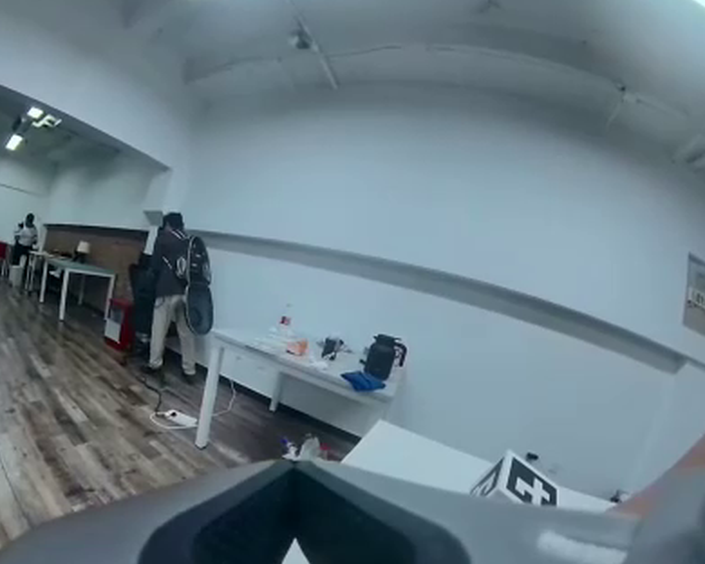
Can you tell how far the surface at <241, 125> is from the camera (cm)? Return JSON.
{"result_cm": 245.0}
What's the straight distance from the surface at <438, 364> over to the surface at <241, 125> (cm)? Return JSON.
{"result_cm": 279.9}
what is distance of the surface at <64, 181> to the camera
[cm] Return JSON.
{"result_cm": 323.1}
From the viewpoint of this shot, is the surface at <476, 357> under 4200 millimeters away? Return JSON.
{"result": true}
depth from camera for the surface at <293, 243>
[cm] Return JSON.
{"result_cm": 218.9}
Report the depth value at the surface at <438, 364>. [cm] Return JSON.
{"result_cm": 191.9}
